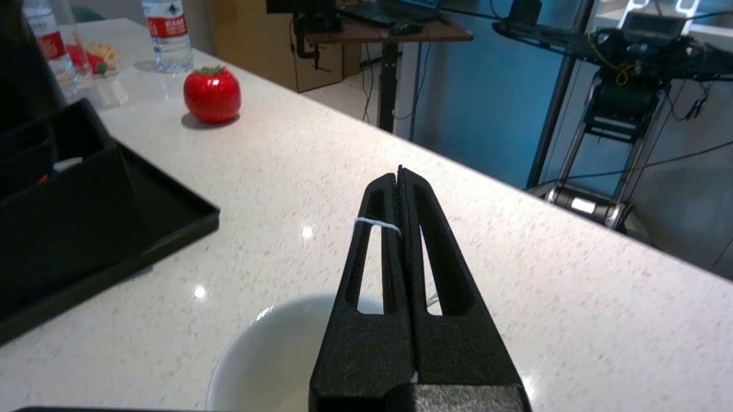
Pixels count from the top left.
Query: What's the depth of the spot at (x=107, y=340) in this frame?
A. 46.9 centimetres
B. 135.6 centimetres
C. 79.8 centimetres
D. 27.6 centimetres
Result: D. 27.6 centimetres
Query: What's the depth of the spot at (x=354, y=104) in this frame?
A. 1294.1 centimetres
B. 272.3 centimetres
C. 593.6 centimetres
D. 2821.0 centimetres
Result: B. 272.3 centimetres
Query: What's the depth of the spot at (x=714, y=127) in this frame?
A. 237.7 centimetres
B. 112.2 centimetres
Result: B. 112.2 centimetres
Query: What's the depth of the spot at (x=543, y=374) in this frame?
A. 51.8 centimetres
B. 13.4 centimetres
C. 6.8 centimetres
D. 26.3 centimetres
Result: D. 26.3 centimetres
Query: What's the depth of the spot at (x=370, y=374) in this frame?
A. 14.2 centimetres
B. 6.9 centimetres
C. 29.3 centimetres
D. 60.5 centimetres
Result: B. 6.9 centimetres
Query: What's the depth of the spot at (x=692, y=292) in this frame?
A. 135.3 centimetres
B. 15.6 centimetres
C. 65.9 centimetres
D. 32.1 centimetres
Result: D. 32.1 centimetres
